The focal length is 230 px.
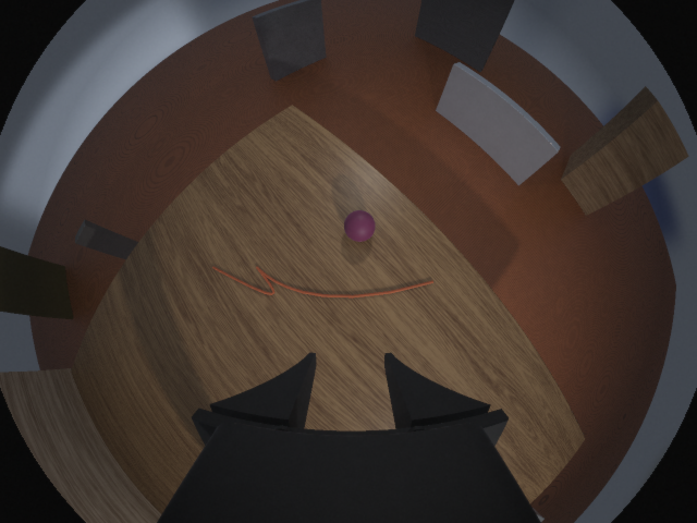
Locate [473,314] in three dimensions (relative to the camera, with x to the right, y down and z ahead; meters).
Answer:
(0.187, 0.079, 0.304)

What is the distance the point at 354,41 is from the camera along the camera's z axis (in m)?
1.505

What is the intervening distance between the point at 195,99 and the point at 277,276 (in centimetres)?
221.8

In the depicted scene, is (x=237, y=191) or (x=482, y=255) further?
(x=482, y=255)

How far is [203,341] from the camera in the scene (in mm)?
298

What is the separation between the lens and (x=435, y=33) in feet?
4.520

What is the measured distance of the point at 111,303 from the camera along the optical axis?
1.010 ft

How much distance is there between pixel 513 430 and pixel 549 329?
1174mm

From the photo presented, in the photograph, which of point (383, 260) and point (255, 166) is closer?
point (383, 260)

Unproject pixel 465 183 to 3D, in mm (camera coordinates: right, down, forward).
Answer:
(674, -448, 1159)

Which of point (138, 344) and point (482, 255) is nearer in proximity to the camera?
point (138, 344)

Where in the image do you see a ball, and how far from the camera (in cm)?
(359,226), 28.9 cm

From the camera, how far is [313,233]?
33.1 centimetres

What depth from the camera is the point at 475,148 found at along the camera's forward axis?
3.987 feet

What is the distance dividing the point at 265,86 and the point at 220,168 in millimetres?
1612

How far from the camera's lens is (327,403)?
0.923 ft

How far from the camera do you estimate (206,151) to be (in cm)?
123.3

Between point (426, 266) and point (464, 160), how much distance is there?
1.226m
